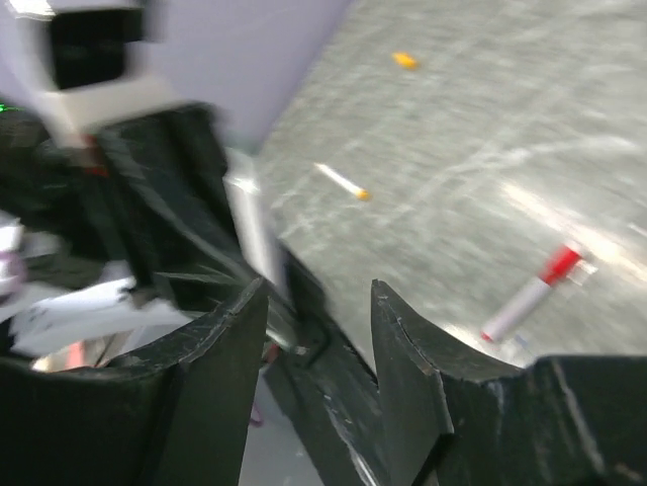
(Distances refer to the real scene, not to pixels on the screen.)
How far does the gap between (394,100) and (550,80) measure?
18.4 centimetres

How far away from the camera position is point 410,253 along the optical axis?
43.1cm

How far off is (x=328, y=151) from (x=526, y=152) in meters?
0.271

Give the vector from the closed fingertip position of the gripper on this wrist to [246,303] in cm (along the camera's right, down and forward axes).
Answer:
(-2.0, 0.0, -3.3)

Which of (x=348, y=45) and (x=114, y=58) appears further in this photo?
(x=348, y=45)

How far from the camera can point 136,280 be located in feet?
0.681

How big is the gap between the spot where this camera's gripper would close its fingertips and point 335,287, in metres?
0.342

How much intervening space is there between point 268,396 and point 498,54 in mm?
485

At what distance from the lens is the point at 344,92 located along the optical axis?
1.894 feet

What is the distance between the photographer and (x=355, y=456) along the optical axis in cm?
40.5

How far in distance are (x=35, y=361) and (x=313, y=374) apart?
0.321m

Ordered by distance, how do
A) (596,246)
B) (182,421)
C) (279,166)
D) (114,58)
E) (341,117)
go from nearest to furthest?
1. (182,421)
2. (114,58)
3. (596,246)
4. (341,117)
5. (279,166)

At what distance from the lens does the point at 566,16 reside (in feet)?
1.267

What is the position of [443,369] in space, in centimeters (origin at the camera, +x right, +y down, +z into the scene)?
(2.0, 2.2, 6.9)

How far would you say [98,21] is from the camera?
0.526ft

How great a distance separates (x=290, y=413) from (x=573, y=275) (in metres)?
0.341

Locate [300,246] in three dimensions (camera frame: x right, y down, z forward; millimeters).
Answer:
(-42, 7, 550)

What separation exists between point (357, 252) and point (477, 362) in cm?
40.8

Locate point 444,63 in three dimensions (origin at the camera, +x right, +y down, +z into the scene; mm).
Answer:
(135, -212, 470)

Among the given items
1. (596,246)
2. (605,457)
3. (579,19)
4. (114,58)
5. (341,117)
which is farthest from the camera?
(341,117)

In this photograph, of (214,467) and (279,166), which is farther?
(279,166)

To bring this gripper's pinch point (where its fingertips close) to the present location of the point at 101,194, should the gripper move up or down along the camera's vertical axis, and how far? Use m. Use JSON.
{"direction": "up", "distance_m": 0.041}

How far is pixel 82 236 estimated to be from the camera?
272mm

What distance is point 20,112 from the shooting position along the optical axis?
21.5 cm

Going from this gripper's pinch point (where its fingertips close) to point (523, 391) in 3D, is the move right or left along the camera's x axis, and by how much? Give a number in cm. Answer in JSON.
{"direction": "right", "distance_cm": 2.3}

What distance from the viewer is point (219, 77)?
24.13 inches

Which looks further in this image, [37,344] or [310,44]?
[310,44]
